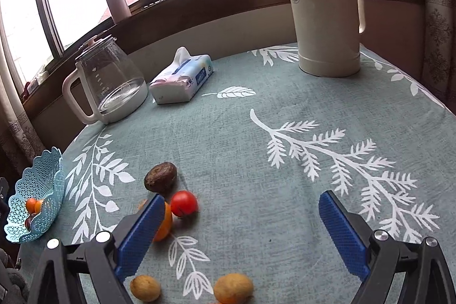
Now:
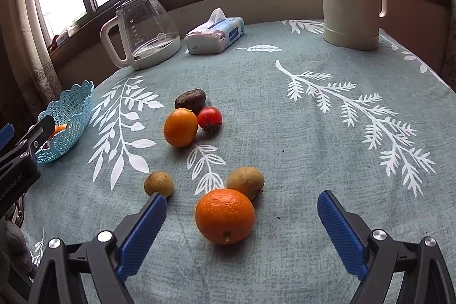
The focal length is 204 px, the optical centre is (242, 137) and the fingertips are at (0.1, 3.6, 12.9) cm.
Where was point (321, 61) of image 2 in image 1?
[302, 104]
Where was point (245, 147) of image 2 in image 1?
[228, 239]
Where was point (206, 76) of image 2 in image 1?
[175, 138]
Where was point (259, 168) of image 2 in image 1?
[246, 266]
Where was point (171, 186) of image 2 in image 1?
[157, 290]
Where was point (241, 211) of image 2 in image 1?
out of view
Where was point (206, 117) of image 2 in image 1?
[179, 206]
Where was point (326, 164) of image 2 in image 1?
[319, 251]
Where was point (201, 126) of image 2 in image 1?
[176, 215]
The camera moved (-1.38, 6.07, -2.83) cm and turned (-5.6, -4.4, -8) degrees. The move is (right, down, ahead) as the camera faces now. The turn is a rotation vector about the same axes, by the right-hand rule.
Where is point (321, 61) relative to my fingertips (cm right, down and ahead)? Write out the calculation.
Same point in image 1: (302, 104)
Lens distortion: too large to triangulate
Depth ≈ 28.6 cm
Right of the camera ≈ 12.5 cm
Down from the camera ≈ -11.8 cm
From the fingertips = (right, down, depth) − fingertips = (12.5, -11.8, 28.6) − (0.1, 3.6, 12.9) = (12.4, -15.4, 15.7) cm
Between the fingers? no
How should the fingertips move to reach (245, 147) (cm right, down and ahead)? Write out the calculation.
Same point in image 1: (228, 239)
Lens distortion: too large to triangulate
Depth ≈ 19.6 cm
Right of the camera = (x − centre x) × depth / focal length = (245 − 242) × 19.6 / 204 = 0.3 cm
Down from the camera = (y − centre y) × depth / focal length = (147 − 137) × 19.6 / 204 = 1.0 cm
From the fingertips = (right, down, depth) − fingertips = (0.3, 1.0, 19.6) − (0.1, 3.6, 12.9) = (0.2, -2.6, 6.7) cm
Between the fingers? no
